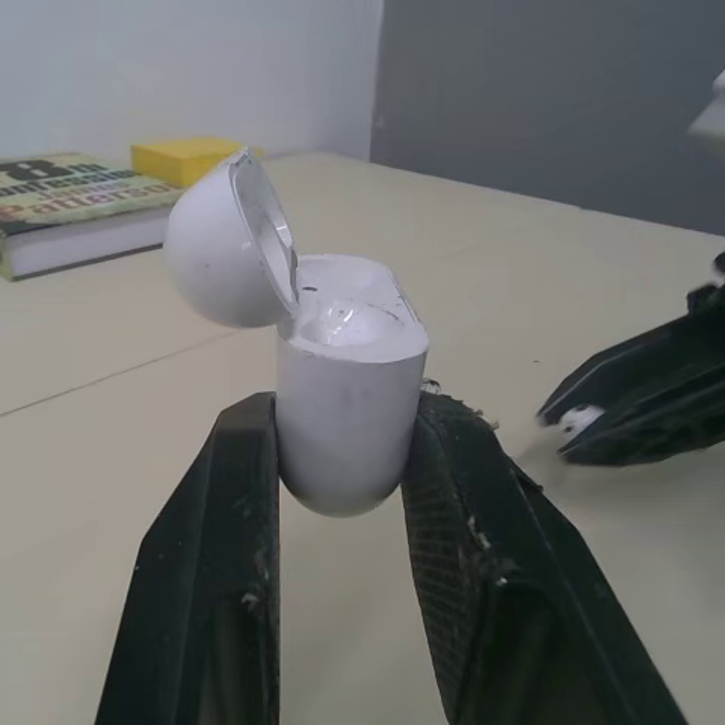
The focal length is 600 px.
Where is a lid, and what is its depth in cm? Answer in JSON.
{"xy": [227, 249], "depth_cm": 7.4}
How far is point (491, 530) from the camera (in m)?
0.06
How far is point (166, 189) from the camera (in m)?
0.51
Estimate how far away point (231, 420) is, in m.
0.08
